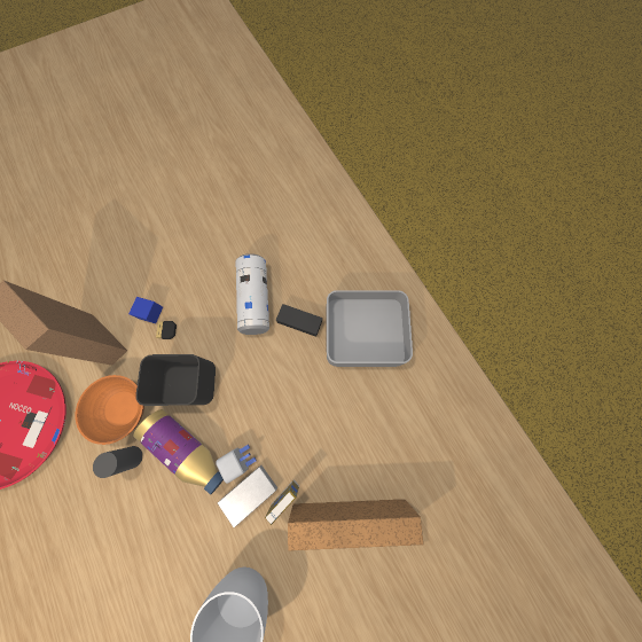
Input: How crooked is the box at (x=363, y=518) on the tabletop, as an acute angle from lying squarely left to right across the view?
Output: 2 deg
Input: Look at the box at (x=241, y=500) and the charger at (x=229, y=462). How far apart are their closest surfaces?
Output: 0.008 m
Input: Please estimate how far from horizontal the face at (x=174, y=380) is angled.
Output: 0 deg
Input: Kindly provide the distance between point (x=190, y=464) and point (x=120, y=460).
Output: 0.100 m
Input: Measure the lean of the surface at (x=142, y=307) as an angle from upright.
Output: 89 deg
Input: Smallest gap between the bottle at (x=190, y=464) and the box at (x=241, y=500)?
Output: 0.016 m
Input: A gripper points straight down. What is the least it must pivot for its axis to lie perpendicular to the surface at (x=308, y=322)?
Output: 0 deg
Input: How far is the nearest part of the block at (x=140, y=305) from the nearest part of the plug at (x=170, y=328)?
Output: 0.007 m
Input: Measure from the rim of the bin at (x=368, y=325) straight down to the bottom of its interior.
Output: 0.040 m
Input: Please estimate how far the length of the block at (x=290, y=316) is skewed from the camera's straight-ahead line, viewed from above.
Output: 70 deg
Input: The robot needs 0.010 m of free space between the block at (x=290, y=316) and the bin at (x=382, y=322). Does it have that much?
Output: no
